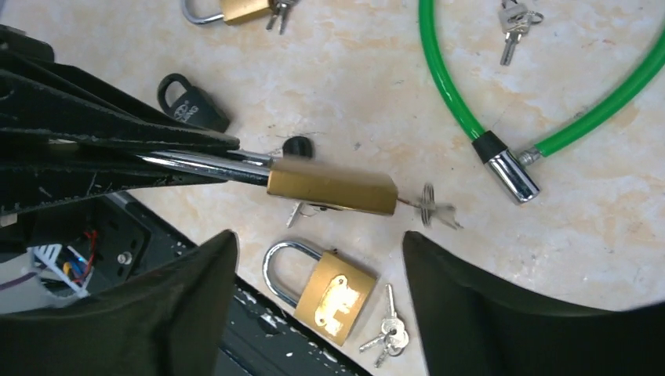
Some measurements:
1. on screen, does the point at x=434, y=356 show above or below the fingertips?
The point at x=434, y=356 appears below the fingertips in the image.
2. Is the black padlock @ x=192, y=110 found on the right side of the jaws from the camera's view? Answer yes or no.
no
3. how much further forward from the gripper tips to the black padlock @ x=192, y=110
Roughly 0.184 metres ahead of the tips.
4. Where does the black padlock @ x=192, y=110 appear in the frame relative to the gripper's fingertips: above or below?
The black padlock @ x=192, y=110 appears above the gripper's fingertips in the frame.
